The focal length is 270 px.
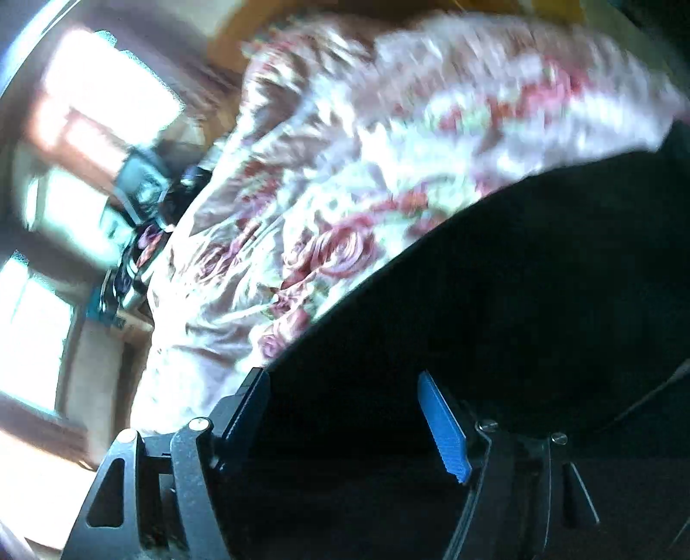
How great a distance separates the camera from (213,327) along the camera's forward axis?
1.128 feet

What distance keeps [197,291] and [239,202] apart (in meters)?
0.190

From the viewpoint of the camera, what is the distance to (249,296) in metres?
0.331

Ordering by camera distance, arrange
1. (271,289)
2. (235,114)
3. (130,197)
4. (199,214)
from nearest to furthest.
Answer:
(271,289)
(199,214)
(235,114)
(130,197)

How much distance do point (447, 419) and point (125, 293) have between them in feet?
8.577

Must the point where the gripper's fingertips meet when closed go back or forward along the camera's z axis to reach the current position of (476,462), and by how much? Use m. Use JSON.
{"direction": "back", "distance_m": 0.071}

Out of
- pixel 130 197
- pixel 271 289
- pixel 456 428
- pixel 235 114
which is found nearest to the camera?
pixel 456 428

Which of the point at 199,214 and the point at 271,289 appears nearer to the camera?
the point at 271,289

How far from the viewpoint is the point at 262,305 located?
1.047 ft

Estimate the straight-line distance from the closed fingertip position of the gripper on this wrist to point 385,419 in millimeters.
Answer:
38

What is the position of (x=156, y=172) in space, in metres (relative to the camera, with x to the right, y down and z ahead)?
(-1.315, -0.903, 1.374)

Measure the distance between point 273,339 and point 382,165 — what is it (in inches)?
9.46

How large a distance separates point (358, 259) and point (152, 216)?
211.5cm

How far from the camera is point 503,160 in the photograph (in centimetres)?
18.6

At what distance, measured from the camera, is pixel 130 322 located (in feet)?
7.081

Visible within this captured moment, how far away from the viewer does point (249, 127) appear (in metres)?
0.659

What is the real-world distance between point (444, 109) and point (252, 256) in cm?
33.7

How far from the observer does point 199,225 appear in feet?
1.579

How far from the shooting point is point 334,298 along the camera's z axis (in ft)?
0.851

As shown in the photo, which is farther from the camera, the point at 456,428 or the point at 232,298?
the point at 232,298

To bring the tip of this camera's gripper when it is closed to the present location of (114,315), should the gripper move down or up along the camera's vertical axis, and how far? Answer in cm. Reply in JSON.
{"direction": "down", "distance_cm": 11.7}

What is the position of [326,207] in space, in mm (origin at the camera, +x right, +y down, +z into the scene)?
(-20, -112, 306)

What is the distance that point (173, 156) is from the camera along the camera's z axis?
4.706 feet

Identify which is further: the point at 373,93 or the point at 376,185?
the point at 373,93

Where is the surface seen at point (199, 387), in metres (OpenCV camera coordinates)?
(-0.196, 0.118, 0.315)

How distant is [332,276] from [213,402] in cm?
22.1

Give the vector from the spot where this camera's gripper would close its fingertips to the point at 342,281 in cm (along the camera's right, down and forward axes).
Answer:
(-0.2, -5.6, 13.2)
